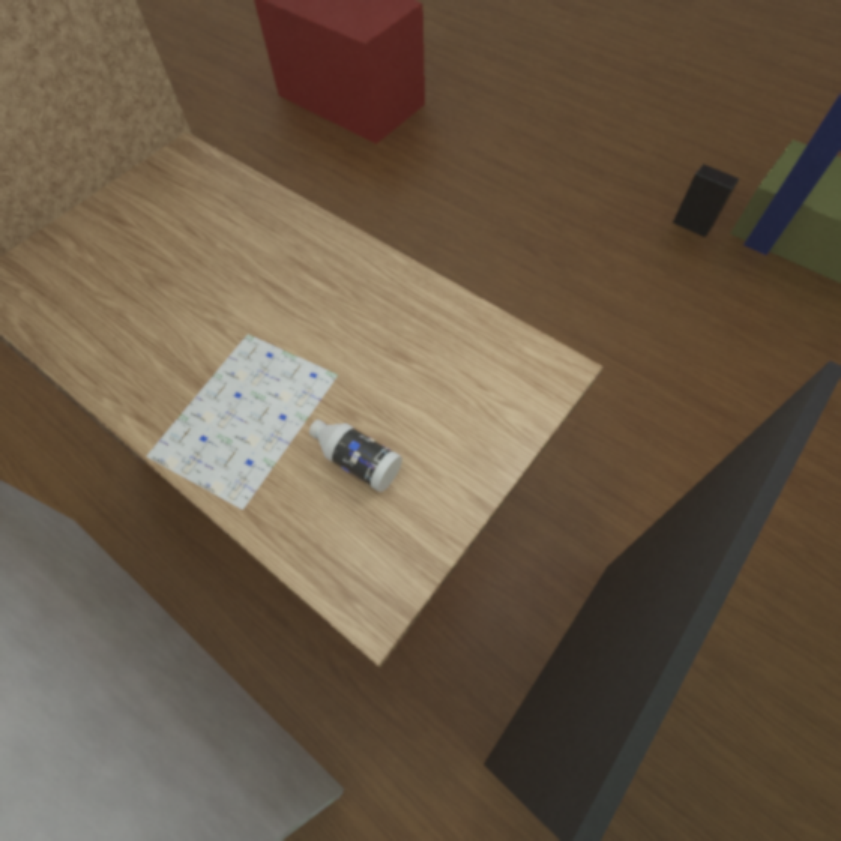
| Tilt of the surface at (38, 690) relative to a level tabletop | 90° |
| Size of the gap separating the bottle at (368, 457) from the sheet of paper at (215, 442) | 4.2 cm |
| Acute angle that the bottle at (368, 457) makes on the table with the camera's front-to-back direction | 53° |
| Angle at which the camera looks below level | 62° |
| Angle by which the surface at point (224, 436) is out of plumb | 90° |
